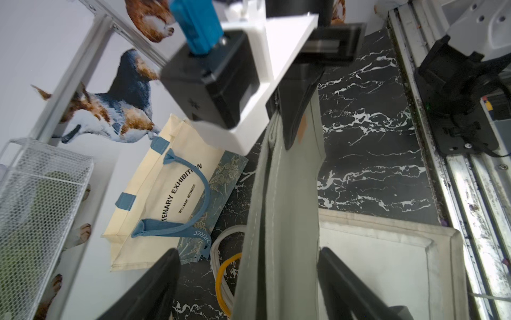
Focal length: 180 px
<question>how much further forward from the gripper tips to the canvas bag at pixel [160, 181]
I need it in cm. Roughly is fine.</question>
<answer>About 28 centimetres.</answer>
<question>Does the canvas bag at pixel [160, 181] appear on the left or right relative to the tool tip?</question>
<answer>Left.</answer>
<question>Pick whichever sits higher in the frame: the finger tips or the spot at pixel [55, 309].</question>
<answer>The finger tips.</answer>
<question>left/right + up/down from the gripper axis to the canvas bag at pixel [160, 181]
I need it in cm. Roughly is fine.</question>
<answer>20 centimetres to the left and 15 centimetres down.</answer>
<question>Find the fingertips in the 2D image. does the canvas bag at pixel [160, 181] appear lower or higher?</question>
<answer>Higher.</answer>
